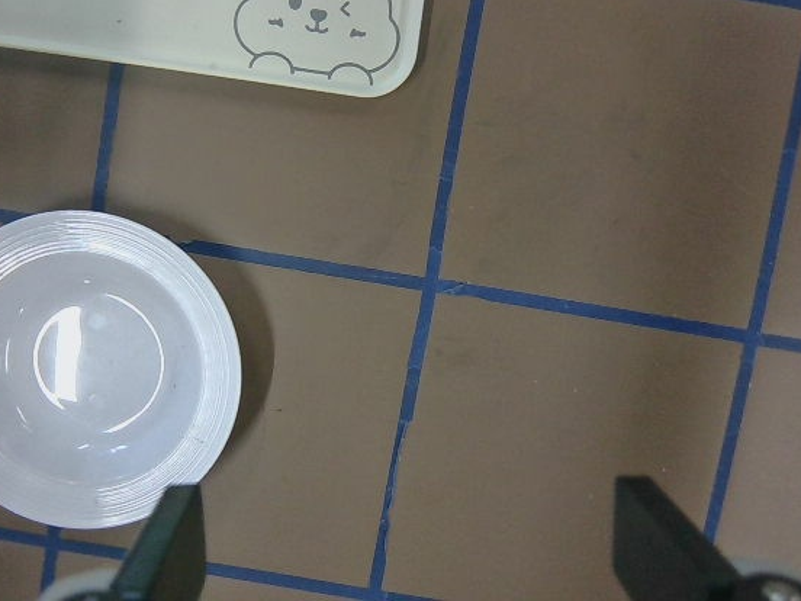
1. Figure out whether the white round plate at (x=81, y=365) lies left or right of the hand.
left
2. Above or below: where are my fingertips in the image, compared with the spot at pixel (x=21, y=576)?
above
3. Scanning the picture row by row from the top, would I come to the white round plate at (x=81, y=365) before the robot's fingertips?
yes
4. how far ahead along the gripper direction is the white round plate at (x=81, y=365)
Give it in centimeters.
about 32.8cm
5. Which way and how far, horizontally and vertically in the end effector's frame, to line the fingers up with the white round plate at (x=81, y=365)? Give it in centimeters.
21.2cm left, 5.5cm down
